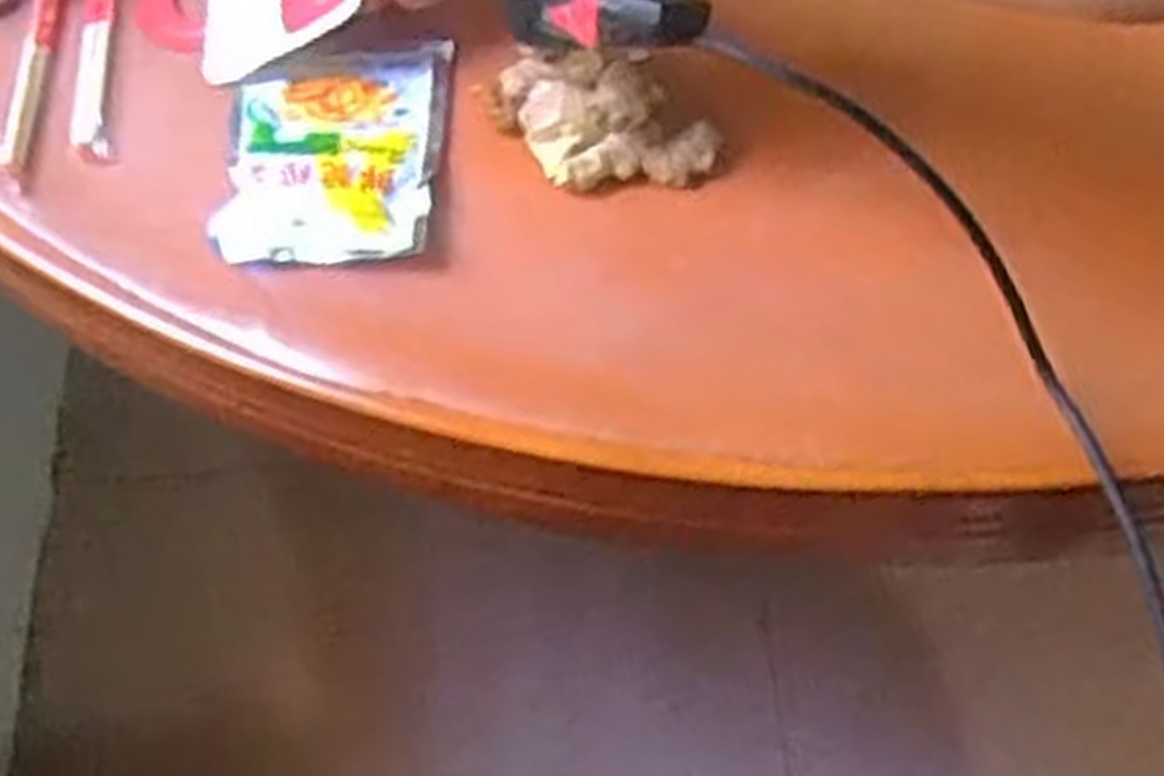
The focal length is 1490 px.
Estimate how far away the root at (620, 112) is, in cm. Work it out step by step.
Endpoints: (493, 121), (718, 132)
Actual size ~ 8.7 cm
Size in the image = sqrt((718 - 493)**2 + (132 - 121)**2) = 225 px
Distance from the camera = focal length * actual size / size in the image = 1490 * 8.7 / 225 = 57.6 cm
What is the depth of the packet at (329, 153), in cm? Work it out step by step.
Endpoints: (229, 153), (443, 153)
Actual size ~ 8.6 cm
Size in the image = 443 - 229 = 214 px
Distance from the camera = focal length * actual size / size in the image = 1490 * 8.6 / 214 = 59.9 cm
